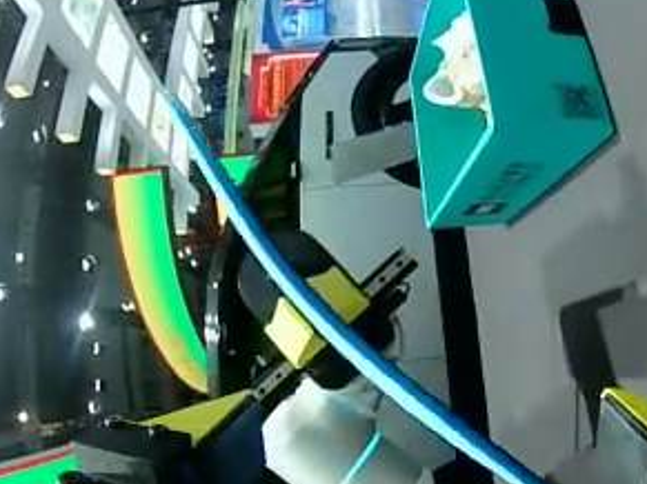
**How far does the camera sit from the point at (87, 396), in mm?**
About 5738 millimeters

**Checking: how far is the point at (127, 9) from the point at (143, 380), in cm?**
About 555.2 centimeters

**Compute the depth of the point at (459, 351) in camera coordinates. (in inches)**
About 102.7 inches

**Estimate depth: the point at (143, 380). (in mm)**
About 6403 millimeters

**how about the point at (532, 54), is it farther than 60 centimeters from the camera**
No

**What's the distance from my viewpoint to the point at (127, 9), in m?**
About 6.371 meters

